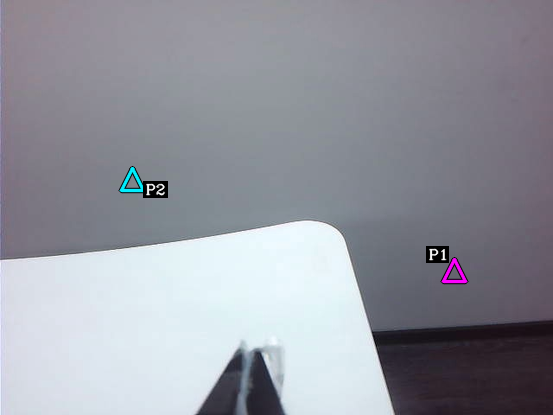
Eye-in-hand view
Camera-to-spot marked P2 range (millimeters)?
831 millimetres
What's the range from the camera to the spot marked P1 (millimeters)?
970 millimetres
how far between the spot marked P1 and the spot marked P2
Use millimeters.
781 millimetres
